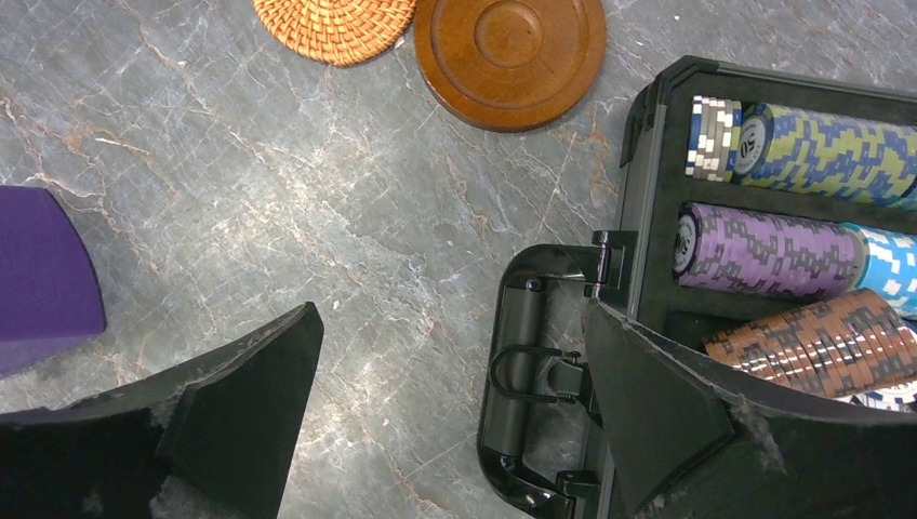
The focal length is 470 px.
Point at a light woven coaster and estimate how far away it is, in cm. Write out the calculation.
Location: (339, 31)
Endpoints: (271, 32), (401, 32)
Apparent size = 401 − 271 = 130 px
Actual size ≈ 7.5 cm
Distance = focal length × actual size / apparent size = 470 × 7.5 / 130 = 27.1 cm
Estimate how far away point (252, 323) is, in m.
0.269
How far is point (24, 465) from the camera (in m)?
0.050
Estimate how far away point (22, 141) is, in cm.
27.1
